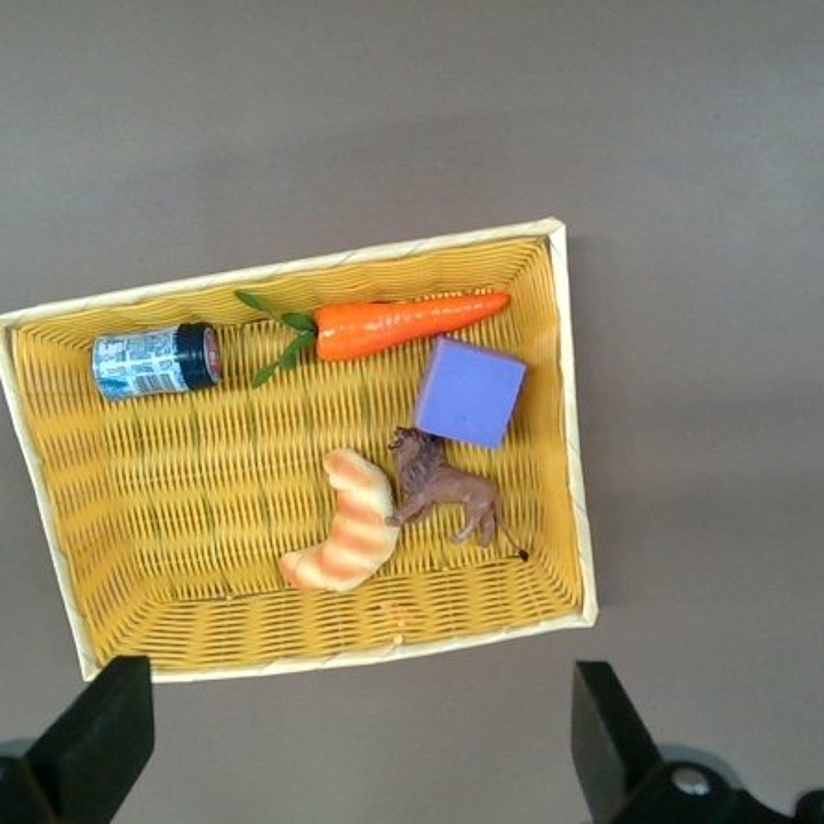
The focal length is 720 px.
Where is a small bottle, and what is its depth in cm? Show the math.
Location: (136, 365)
Opposite edges: (92, 371), (219, 353)
Span in the image = √((219 - 92)² + (371 - 353)²) = 128 px
True span ≈ 8.6 cm
Distance = focal length × true span / span in the image = 720 × 8.6 / 128 = 48.4 cm
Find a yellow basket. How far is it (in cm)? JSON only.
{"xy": [176, 497], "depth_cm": 56.5}
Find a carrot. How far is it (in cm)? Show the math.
Location: (358, 328)
Opposite edges: (318, 333), (473, 322)
Span in the image = √((473 - 318)² + (333 - 322)²) = 155 px
True span ≈ 11.2 cm
Distance = focal length × true span / span in the image = 720 × 11.2 / 155 = 52.0 cm
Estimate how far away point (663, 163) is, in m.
0.520
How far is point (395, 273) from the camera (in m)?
0.487
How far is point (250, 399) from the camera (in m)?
0.549
